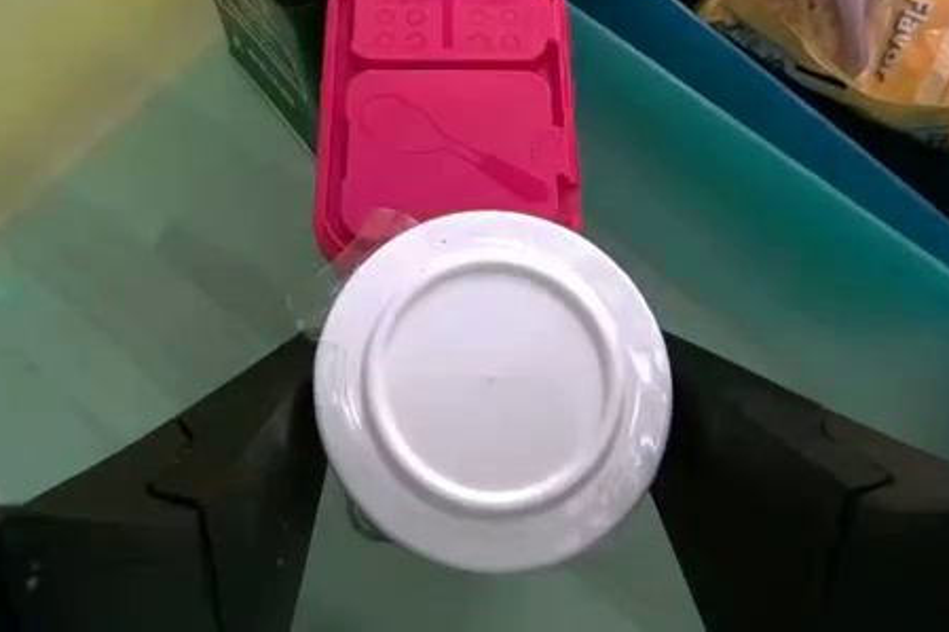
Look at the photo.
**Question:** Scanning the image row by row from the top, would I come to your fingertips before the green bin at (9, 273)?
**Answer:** no

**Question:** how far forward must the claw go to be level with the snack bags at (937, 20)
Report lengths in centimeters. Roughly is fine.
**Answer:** around 9 cm

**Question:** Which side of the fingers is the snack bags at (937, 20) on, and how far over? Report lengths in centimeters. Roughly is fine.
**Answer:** 12 cm to the right

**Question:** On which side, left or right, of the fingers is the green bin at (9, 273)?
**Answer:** left

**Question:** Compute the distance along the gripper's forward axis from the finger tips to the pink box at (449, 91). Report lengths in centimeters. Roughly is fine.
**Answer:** around 4 cm

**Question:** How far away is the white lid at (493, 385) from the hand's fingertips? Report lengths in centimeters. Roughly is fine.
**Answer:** around 3 cm

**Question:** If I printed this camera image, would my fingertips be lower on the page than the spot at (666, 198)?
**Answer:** yes

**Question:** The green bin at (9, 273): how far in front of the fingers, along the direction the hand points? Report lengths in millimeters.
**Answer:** around 92 mm

